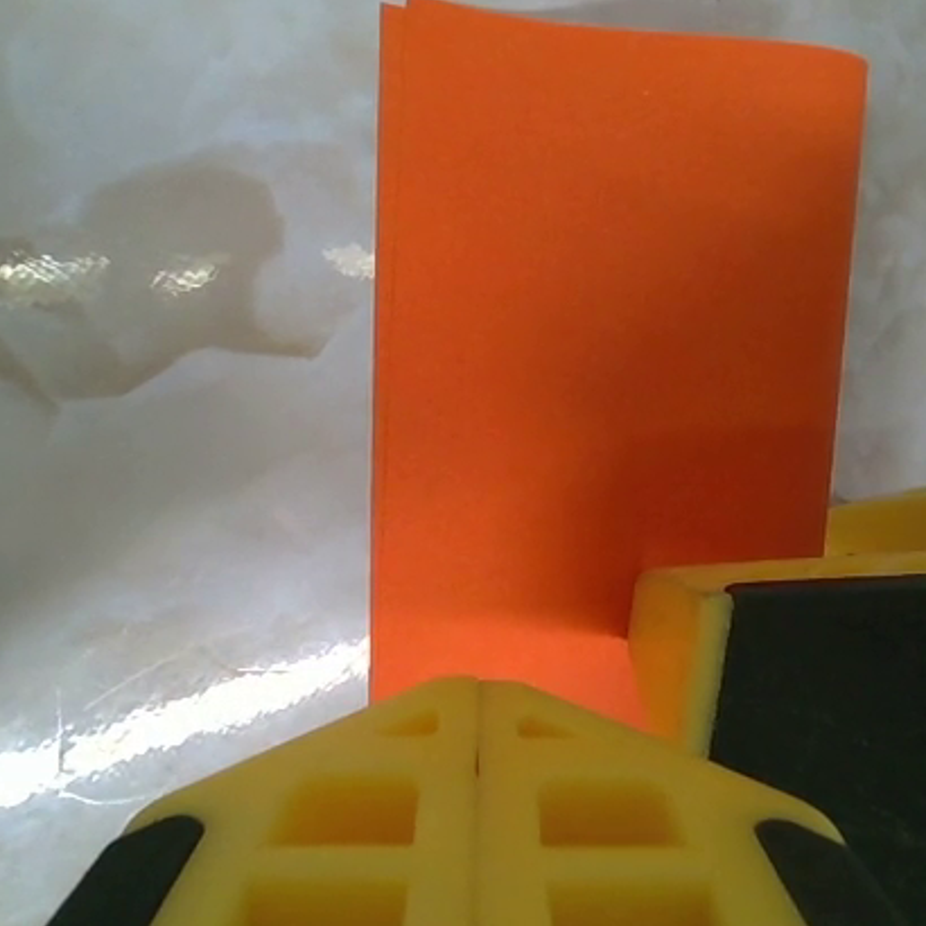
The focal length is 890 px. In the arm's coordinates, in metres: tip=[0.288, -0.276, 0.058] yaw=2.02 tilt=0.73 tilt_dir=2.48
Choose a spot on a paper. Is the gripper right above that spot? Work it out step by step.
Paper: pixel (615, 326)
Going straight down, the gripper lands at: (293, 604)
Gap right in the picture ≈ 0.060 m
Gap up in the picture ≈ 0.037 m
Picture right, in the arm's axes = (cos(yaw), sin(yaw)) = (cos(2.02), sin(2.02)) = (-0.434, 0.901)
Picture up, in the arm's axes = (-sin(yaw), cos(yaw)) = (-0.901, -0.434)
Move = gap right × picture right + gap up × picture up = 0.060 × (-0.434, 0.901) + 0.037 × (-0.901, -0.434) = (-0.059, 0.038) m
Target = tip + move = (0.288, -0.276) + (-0.059, 0.038) = (0.229, -0.238) m
Length of the move = √((-0.059)² + 0.038²) = 0.070 m
Lined up (within 0.02 m)? 0.070 ≥ 0.02, so no
